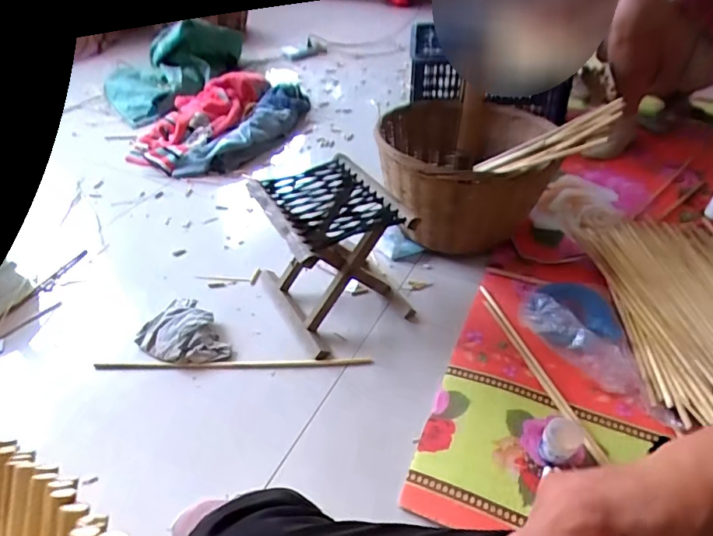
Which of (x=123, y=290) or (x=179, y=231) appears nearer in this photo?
(x=123, y=290)

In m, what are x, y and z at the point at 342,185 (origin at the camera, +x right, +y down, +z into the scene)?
(-0.027, -0.154, 0.915)

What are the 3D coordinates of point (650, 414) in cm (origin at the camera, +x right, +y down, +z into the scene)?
(48.1, 23.9, 80.7)

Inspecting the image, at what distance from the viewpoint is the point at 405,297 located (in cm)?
102.5

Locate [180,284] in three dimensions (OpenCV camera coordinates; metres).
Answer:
(-0.380, 0.036, 1.066)

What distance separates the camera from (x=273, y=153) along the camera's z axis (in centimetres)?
145.9

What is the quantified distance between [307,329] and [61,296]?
0.56 metres

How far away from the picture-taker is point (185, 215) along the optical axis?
4.076 ft

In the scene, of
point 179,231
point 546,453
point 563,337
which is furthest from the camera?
point 179,231

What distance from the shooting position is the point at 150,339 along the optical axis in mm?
930

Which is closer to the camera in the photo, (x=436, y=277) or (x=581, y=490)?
(x=581, y=490)

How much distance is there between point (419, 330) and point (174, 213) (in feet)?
2.31

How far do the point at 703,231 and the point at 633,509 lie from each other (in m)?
1.15

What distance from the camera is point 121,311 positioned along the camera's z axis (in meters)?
1.02

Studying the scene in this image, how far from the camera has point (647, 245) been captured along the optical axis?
1.13m

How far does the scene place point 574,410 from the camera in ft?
2.68

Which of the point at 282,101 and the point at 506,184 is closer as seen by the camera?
the point at 506,184

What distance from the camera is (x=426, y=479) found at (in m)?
0.74

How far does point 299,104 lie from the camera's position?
1.46 m

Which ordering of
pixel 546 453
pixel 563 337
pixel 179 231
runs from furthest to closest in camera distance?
1. pixel 179 231
2. pixel 563 337
3. pixel 546 453

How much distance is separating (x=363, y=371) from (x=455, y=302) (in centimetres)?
26.6

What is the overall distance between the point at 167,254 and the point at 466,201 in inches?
26.94

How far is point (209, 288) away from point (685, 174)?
130.0 centimetres
